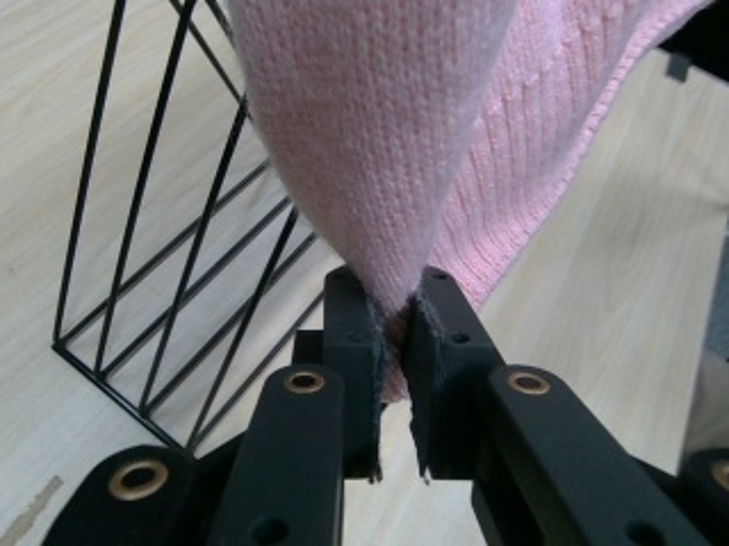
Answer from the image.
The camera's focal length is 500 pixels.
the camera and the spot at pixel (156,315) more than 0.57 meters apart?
No.
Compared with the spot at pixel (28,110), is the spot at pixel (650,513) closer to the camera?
Yes.
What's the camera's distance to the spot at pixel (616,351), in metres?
Around 0.342 meters.
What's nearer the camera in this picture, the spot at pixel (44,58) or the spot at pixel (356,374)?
Going with the spot at pixel (356,374).
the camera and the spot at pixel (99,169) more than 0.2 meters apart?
Yes.
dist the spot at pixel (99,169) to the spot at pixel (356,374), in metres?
Estimated: 0.319 meters.
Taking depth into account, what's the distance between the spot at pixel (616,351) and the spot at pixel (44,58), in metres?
Approximately 0.470 meters.
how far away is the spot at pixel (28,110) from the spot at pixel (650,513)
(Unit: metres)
About 0.418 meters apart.
